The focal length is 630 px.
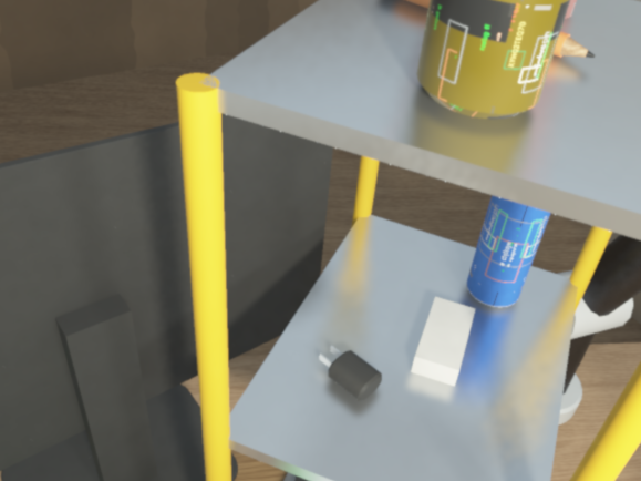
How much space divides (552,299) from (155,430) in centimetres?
49.8

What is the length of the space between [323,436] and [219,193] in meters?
0.23

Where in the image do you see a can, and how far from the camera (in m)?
(505, 252), 0.548 m

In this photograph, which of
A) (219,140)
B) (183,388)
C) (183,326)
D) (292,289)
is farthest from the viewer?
(183,388)

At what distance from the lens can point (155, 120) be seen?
8.975 feet

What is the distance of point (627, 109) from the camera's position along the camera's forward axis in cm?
31.7

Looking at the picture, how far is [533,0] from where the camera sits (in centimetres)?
25.4

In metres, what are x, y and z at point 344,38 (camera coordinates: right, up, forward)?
(0.014, 0.113, 0.354)

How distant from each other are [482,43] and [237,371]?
2.284 ft

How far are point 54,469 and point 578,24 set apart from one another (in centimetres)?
70.7

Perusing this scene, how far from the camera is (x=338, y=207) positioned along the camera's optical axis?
2361 mm

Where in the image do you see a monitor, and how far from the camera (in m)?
[58,320], 0.565 m

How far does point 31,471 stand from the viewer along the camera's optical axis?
0.75 metres

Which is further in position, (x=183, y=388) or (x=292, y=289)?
(x=183, y=388)

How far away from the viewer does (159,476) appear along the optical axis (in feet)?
2.46

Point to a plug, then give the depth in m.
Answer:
(352, 374), 0.499 m

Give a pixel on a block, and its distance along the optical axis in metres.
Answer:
[443, 341], 0.531 metres

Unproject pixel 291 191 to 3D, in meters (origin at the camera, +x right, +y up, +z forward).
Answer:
(-0.029, 0.050, 0.651)

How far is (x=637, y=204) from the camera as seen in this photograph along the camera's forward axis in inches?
9.80

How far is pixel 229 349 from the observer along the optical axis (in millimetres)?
741
